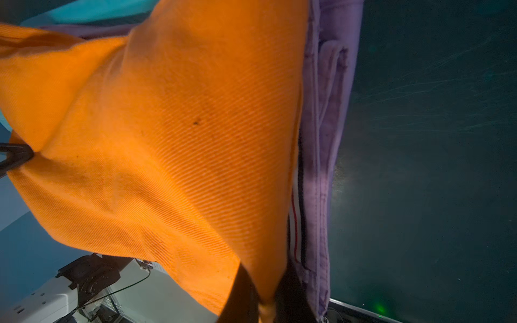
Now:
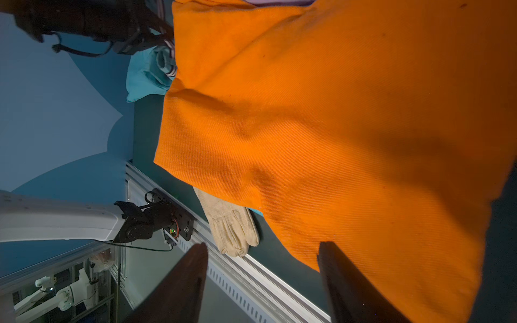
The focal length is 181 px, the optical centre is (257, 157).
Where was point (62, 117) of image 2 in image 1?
out of view
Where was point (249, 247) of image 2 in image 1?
hidden
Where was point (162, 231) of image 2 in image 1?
[131, 263]
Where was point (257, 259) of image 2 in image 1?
hidden
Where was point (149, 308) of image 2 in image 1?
on the gripper
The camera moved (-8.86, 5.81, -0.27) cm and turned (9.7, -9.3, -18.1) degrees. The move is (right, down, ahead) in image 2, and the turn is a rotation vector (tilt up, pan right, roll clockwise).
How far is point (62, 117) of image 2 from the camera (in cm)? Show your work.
Match in image 1: out of view, so can't triangulate
Estimated depth ≈ 52.2 cm
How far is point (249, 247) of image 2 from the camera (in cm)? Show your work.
Match in image 1: hidden, so can't triangulate
Estimated depth ≈ 37.3 cm
